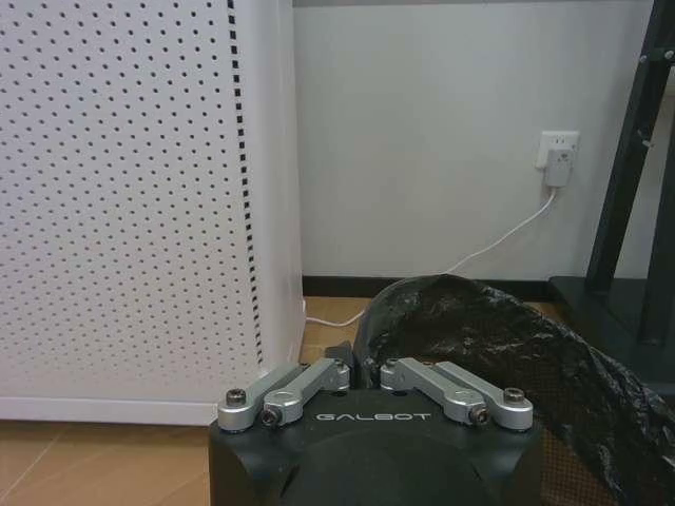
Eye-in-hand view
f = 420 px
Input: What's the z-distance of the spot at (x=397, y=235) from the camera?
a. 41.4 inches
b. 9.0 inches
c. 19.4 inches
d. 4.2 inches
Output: a.
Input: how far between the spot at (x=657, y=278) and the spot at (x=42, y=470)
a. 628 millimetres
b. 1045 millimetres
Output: b.
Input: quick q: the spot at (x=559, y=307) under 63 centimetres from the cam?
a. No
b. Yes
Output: a.
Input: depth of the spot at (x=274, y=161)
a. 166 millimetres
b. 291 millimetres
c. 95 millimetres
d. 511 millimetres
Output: d.
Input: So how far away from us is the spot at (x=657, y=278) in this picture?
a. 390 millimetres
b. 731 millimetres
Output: b.
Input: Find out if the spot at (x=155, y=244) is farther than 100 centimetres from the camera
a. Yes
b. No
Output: b.
